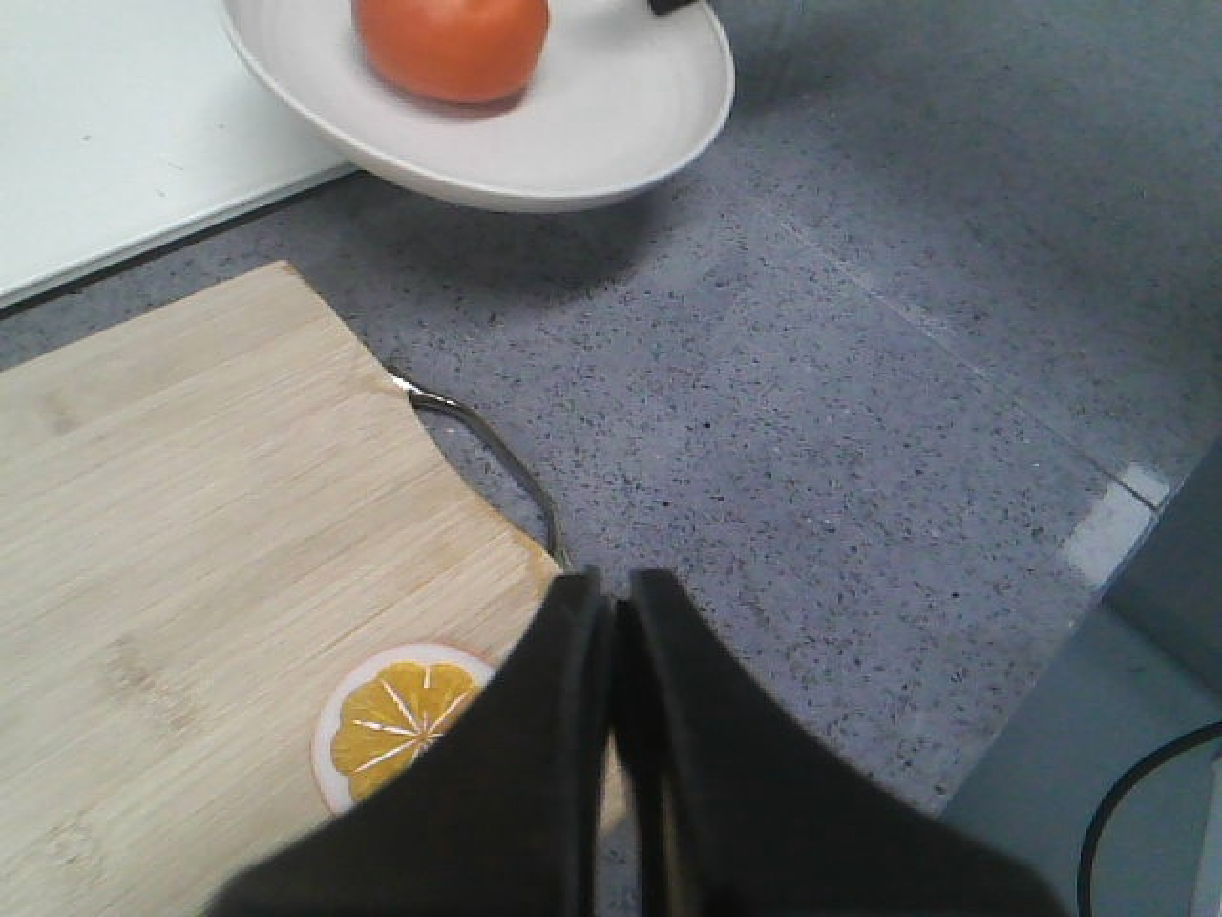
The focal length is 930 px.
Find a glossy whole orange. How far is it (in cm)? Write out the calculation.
Location: (443, 48)
Opposite edges: (365, 51), (541, 51)
Size in pixels = 541 - 365 = 176 px
Actual size: about 6.4 cm
Depth = focal length * actual size / size in pixels = 930 * 6.4 / 176 = 33.8 cm
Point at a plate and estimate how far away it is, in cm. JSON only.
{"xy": [625, 100], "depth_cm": 38.7}
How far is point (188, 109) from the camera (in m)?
0.429
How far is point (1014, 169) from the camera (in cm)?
52.1
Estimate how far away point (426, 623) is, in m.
0.291
